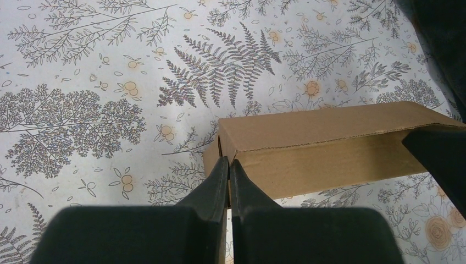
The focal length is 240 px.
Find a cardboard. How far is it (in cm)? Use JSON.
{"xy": [309, 151], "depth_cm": 17.8}
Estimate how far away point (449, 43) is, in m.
0.317
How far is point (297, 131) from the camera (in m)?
0.148
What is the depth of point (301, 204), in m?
0.263
